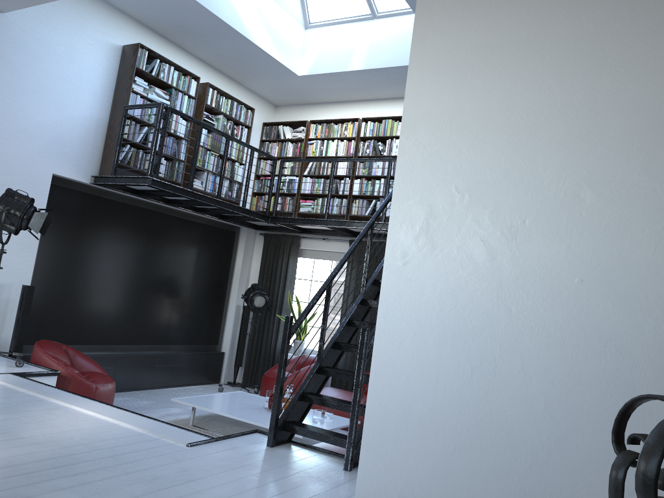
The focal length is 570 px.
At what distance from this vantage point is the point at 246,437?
3801mm

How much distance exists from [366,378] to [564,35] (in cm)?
244

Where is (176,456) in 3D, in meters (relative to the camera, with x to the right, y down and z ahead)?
(-0.87, 1.28, 3.20)

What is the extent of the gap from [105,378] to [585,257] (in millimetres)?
4865

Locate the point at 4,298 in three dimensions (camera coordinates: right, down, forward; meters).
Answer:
(-3.31, 0.73, 5.81)

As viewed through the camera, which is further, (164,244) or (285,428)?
(164,244)

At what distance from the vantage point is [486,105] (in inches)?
113

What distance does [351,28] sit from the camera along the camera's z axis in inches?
306

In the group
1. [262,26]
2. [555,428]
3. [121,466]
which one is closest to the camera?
[555,428]

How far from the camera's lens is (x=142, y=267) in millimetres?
7467

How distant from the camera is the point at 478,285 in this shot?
2.72 metres

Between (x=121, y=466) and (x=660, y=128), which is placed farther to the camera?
(x=121, y=466)

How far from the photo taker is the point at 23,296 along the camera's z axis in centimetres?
578

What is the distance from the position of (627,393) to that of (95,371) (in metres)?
5.08

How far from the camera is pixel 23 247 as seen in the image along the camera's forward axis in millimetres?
5959

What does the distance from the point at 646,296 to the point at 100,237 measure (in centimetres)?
608

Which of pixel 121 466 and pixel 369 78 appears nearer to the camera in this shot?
pixel 121 466

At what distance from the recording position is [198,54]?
25.6ft

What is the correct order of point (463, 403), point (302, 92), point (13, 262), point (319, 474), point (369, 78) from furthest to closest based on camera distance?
point (302, 92), point (369, 78), point (13, 262), point (319, 474), point (463, 403)

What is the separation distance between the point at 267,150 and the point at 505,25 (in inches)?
257

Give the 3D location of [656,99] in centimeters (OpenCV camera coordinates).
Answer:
(140, -55, 249)

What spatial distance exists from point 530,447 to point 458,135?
4.91 ft

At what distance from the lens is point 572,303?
2507mm
